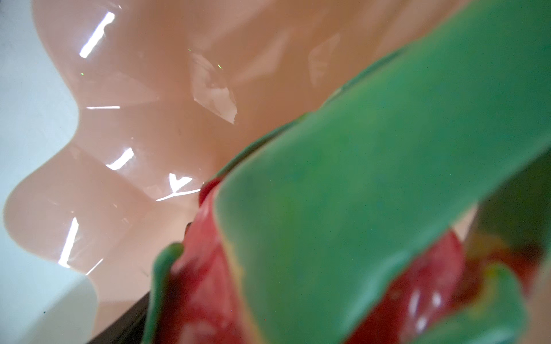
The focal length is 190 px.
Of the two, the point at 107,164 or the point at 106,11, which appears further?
the point at 107,164

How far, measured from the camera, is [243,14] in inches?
2.94

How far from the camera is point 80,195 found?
0.107 metres

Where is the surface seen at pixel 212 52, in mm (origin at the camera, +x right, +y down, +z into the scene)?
(-29, -45, 80)

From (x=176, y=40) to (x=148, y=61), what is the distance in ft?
0.048

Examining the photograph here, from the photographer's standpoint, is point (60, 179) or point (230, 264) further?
point (60, 179)

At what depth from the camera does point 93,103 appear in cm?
8.7

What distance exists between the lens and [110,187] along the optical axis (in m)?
0.104

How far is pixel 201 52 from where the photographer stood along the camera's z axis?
0.264 ft

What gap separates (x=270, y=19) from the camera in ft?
0.244

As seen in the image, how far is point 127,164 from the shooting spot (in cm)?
9.9

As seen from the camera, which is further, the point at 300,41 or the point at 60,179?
the point at 60,179

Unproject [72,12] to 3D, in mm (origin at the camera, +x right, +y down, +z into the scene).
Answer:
(-81, -56, 74)

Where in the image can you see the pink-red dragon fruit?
(357, 179)

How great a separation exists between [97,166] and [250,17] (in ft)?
0.341

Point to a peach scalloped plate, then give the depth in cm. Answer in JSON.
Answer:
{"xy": [119, 119], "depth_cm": 9.0}

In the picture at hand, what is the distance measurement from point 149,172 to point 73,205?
0.053 metres

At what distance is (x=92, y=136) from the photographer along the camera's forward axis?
0.310 feet
